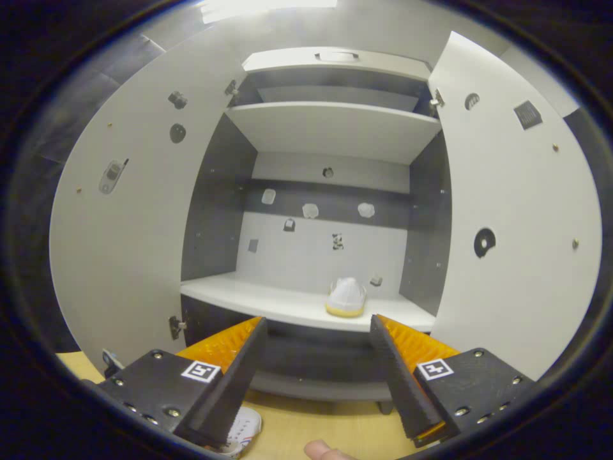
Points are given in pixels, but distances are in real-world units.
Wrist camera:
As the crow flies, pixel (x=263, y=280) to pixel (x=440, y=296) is 476 mm.
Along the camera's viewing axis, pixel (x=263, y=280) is 588 mm out.
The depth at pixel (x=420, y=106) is 403 mm.
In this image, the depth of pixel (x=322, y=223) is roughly 583 mm.
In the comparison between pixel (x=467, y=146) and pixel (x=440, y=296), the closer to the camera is pixel (x=467, y=146).
